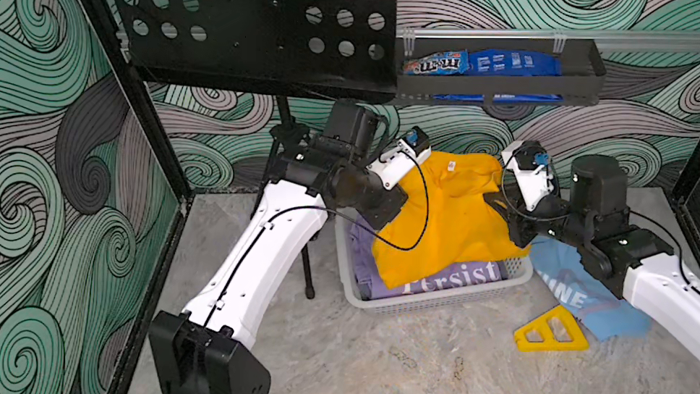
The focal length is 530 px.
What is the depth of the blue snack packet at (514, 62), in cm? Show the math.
Physical size ≈ 16.6 cm
Endpoints: (468, 62), (560, 62)
Size in the image = 560 - 468 = 92 px
Distance = focal length · physical size / size in the image = 530 · 16.6 / 92 = 95.6 cm
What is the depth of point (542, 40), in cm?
95.6
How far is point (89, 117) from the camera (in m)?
0.92
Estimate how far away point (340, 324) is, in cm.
101.3
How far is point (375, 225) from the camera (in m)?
0.76
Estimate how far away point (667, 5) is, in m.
0.94
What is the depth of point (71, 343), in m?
0.87
